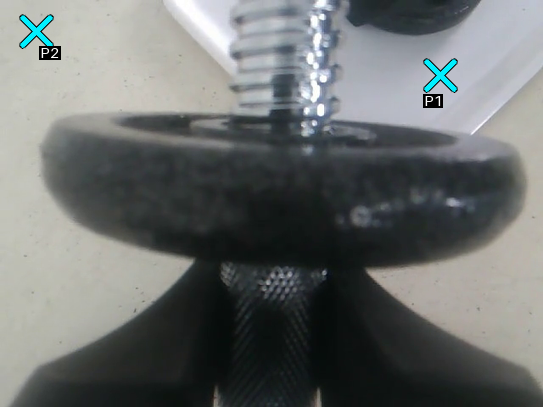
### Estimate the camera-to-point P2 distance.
11.1 inches

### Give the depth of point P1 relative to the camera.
10.0 inches

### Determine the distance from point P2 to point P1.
10.4 inches

